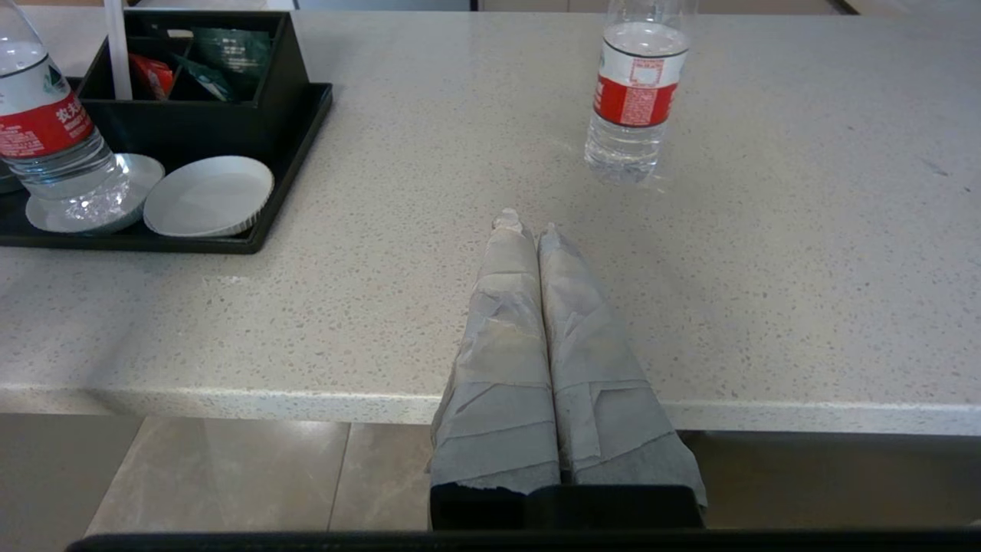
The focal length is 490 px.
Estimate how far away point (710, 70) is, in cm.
57.4
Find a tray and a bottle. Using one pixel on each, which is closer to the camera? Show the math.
Tray: at (291, 142), depth ≈ 47.7 cm
Bottle: at (645, 31), depth ≈ 36.2 cm
Compare the depths: 36.2 < 47.7
Closer: bottle
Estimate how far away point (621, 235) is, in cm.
40.3
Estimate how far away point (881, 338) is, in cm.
34.0
